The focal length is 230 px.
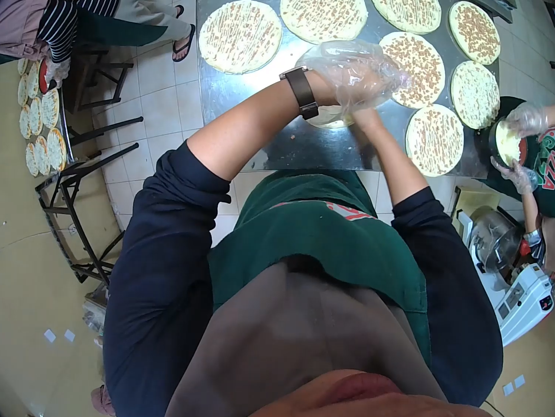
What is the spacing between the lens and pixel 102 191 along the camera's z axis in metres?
1.34

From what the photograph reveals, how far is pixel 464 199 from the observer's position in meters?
1.22

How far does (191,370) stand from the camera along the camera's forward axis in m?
0.10

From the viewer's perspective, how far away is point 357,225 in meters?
0.22

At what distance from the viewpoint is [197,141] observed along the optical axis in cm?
22.7

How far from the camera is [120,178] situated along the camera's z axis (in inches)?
58.55

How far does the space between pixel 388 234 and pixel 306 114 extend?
0.16 meters

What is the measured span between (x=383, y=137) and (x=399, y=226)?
0.512 ft

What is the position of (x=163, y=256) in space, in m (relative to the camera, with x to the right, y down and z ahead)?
(-0.102, 0.043, 0.183)

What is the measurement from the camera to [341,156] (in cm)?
56.0

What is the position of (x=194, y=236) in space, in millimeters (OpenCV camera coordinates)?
(-79, 26, 206)

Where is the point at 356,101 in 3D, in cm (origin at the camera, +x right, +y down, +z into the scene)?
(7.4, -10.0, 18.7)

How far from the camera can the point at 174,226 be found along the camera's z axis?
201 mm

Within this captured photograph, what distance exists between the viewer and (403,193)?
34.9 centimetres
